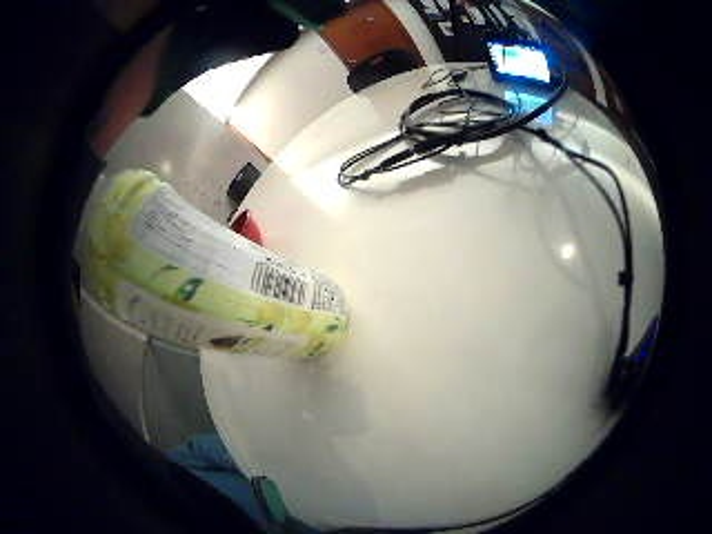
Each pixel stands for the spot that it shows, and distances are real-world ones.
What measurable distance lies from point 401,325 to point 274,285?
0.078 metres

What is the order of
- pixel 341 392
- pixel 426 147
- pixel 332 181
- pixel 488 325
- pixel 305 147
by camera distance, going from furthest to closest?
pixel 305 147
pixel 332 181
pixel 426 147
pixel 341 392
pixel 488 325

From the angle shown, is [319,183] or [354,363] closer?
[354,363]

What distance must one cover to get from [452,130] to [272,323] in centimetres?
24.5

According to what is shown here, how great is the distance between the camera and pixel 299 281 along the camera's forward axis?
9.1 centimetres

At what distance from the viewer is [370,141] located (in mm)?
238

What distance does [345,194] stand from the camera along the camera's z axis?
20.0cm

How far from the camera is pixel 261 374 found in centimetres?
14.3

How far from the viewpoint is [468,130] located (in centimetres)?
10.7

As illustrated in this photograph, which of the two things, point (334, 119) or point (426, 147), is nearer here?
point (426, 147)

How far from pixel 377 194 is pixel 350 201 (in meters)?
0.034

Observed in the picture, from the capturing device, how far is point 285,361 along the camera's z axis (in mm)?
134

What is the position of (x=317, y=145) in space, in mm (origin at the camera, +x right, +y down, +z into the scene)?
(-118, -299, 389)

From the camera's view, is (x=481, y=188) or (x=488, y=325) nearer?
(x=488, y=325)

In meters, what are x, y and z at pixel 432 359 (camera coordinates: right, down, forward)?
(0.040, 0.058, 0.081)

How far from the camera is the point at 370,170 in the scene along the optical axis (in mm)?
156

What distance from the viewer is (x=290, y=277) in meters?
0.087

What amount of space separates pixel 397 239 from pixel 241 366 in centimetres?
25.3

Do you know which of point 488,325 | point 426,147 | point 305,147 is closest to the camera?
point 488,325

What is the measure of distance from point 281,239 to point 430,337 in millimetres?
231

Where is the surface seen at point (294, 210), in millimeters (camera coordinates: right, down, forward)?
(-109, -77, 258)

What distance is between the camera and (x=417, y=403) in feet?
0.238

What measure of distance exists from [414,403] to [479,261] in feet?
0.307
